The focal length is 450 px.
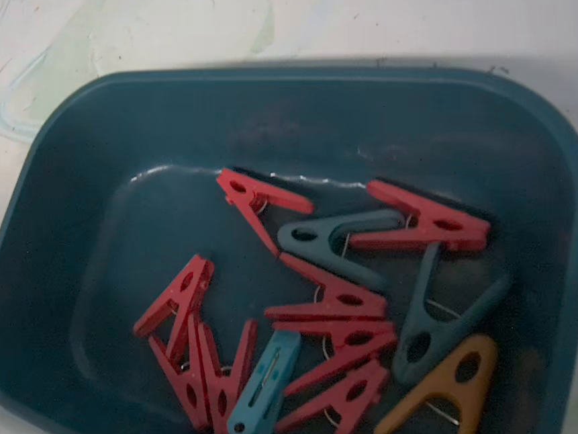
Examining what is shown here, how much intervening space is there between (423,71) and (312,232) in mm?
82

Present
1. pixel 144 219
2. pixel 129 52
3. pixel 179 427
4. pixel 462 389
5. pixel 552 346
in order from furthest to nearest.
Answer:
pixel 129 52 → pixel 144 219 → pixel 179 427 → pixel 462 389 → pixel 552 346

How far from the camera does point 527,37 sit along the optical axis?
0.263 metres

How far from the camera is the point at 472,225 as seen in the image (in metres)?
0.220

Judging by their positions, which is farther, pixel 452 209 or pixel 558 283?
pixel 452 209

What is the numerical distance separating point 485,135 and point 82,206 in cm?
20.8

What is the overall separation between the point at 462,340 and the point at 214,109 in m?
0.151

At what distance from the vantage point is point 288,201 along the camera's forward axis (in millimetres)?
248

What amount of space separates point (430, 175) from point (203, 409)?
0.496 feet

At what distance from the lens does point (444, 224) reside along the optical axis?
0.745 feet

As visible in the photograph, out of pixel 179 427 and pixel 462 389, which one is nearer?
pixel 462 389

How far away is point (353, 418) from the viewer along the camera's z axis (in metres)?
0.197

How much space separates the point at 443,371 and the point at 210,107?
0.511ft

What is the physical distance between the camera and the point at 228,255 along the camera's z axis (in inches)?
9.97

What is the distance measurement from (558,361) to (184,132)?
0.644 feet

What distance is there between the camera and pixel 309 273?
0.230 m

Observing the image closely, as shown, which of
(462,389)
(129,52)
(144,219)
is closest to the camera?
(462,389)

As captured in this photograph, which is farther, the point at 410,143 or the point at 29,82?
the point at 29,82

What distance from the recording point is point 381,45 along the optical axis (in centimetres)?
28.4

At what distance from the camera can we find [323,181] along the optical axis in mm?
257

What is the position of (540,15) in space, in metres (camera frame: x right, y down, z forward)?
(0.117, -0.087, 0.266)

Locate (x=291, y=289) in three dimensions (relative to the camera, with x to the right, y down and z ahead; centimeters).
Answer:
(0.0, 3.6, 23.8)

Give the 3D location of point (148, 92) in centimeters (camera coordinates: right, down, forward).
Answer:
(-7.3, -5.9, 23.4)
